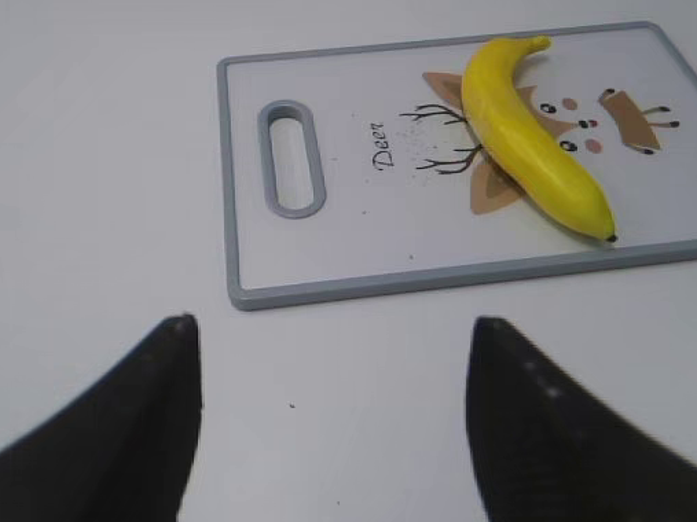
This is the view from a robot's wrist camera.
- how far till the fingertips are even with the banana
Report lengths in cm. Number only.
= 29.0
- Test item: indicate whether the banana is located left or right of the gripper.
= right
